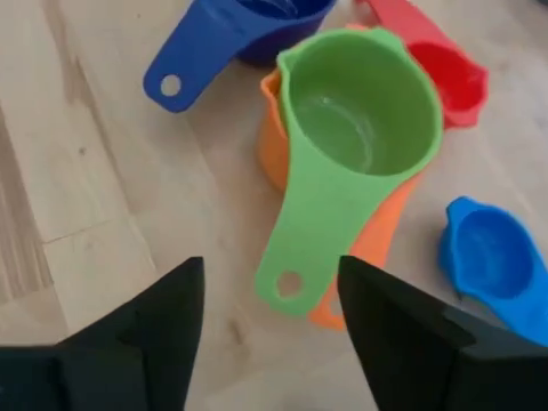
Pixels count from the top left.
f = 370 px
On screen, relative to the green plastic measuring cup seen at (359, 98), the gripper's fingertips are lower.
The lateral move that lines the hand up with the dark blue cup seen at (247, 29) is 0.5 centimeters to the left.
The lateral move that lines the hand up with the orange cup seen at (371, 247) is 4.3 centimeters to the right.
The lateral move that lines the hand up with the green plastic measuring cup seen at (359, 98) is 5.5 centimeters to the right.
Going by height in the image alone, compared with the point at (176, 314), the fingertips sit higher.
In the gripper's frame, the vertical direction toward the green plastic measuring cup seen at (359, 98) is up.
